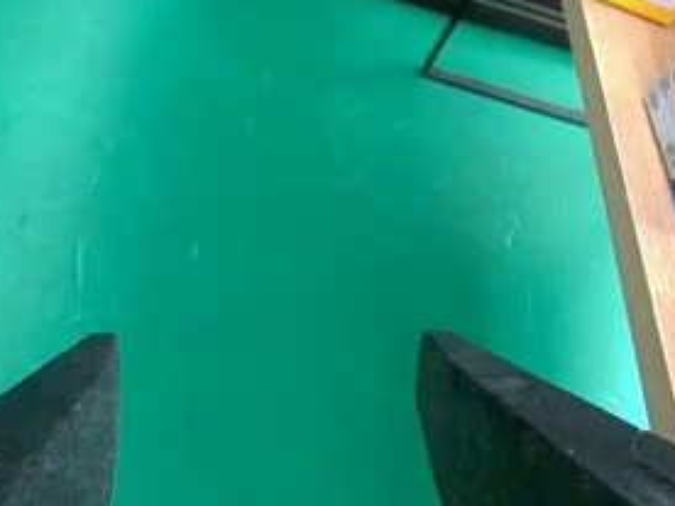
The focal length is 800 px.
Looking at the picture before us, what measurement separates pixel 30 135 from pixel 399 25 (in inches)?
11.13

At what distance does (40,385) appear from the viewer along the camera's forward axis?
0.276 ft

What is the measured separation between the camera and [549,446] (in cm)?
7.8

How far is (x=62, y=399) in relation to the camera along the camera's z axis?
8.0 cm

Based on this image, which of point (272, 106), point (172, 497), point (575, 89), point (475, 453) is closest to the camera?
point (475, 453)

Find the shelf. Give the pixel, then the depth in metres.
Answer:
(627, 172), 0.300 metres

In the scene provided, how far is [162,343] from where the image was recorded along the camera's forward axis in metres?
0.352

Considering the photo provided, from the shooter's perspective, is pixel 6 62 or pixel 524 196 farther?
pixel 524 196

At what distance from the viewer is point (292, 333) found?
1.255ft

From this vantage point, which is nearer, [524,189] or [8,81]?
[8,81]

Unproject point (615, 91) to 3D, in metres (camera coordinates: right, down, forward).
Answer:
(0.106, -0.063, 0.330)

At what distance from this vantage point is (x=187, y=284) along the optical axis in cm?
37.5

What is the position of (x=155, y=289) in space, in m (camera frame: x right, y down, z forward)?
(-0.086, 0.017, 0.366)

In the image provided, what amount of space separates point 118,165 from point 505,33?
1.089 feet

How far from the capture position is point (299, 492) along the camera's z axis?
0.337 meters

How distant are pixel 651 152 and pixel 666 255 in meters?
0.051

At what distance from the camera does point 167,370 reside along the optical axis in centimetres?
34.5

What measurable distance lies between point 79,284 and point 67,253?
1.8 centimetres
